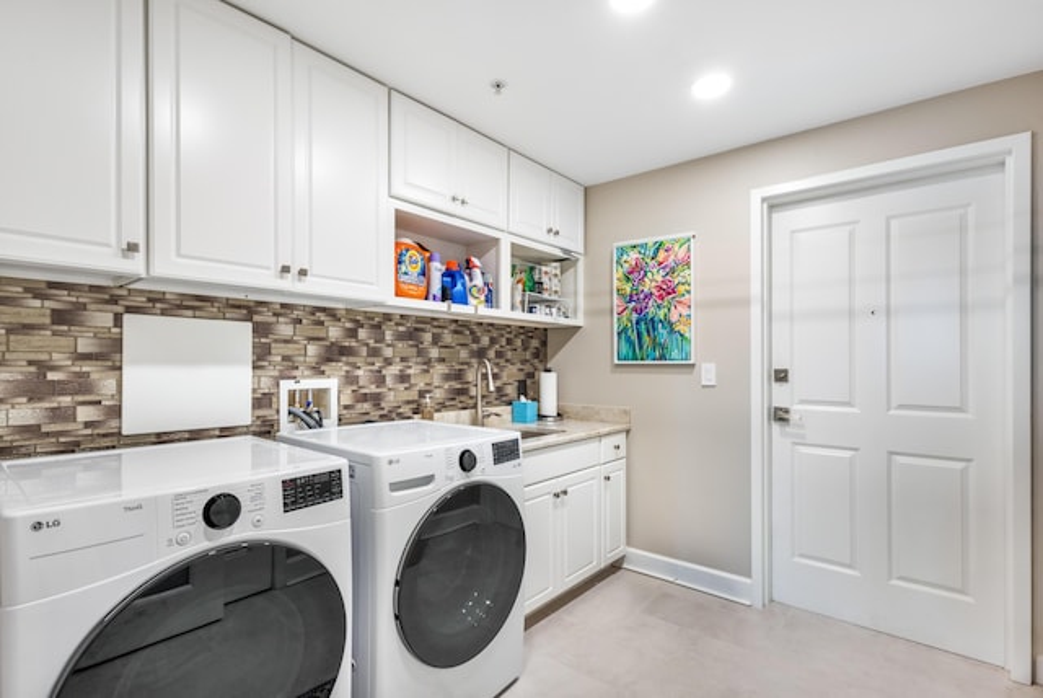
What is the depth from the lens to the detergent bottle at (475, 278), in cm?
248.5
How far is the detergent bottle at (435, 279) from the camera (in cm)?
230.7
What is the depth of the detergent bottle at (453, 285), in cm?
238.5
